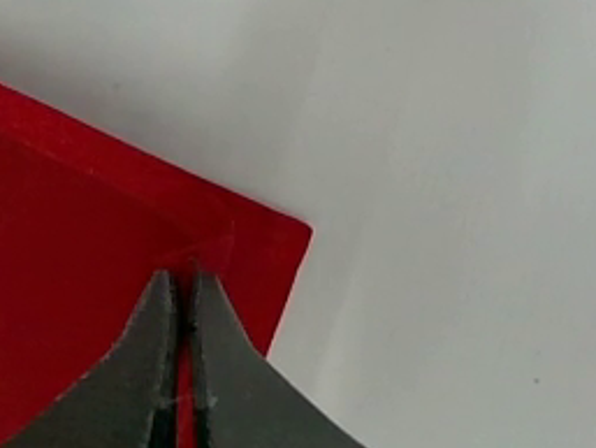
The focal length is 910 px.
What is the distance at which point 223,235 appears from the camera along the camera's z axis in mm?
226

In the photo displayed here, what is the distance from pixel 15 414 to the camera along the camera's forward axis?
213 millimetres

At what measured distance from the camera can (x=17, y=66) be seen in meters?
0.206

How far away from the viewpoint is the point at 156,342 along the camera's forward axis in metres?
0.112

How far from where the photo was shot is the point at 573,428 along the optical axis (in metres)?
0.276

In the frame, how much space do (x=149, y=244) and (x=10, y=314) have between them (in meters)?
0.037

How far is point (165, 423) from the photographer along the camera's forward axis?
9.0cm

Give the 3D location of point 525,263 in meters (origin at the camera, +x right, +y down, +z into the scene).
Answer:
(0.063, 0.011, 0.264)

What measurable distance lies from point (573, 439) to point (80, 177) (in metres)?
0.163

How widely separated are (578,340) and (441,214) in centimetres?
5.9

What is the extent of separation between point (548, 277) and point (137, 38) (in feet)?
0.442

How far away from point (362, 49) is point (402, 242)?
52mm

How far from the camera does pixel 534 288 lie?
0.266 metres

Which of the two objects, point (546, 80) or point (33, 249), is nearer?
point (33, 249)

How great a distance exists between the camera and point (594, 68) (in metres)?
0.267

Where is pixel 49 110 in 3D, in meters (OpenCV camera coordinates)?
(-0.058, -0.027, 0.207)

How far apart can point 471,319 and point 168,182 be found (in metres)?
0.096

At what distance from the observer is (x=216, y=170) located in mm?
227

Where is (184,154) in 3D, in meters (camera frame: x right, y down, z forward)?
(-0.028, -0.017, 0.224)
